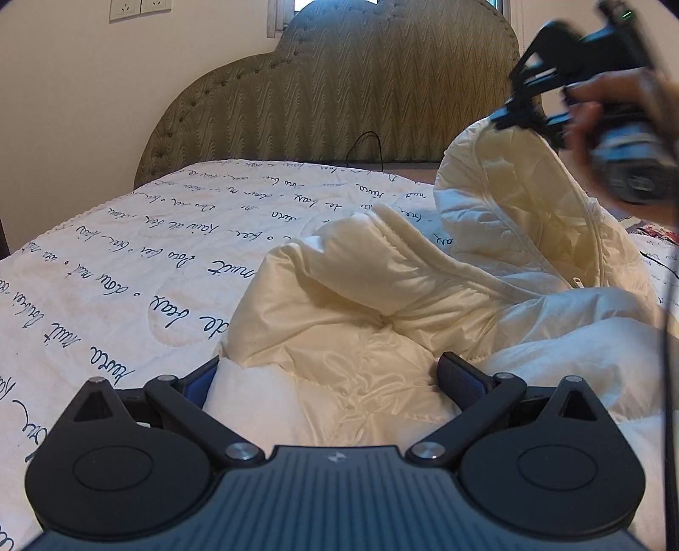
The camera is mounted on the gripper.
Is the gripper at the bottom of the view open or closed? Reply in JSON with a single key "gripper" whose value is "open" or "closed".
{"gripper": "open"}
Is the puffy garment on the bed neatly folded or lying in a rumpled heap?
It is lying in a rumpled heap.
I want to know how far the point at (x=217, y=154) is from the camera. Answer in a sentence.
Relative to the camera, the point at (x=217, y=154) sits at a depth of 0.731 m.
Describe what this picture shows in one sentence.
A dark gripper faces a cream puffer jacket bunched up on a bed with a white sheet printed with cursive writing, while a hand at the right holds another dark device near the jacket and a tufted headboard stands behind.
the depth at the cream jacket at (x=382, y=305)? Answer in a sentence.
The z-distance from the camera to the cream jacket at (x=382, y=305) is 0.154 m.
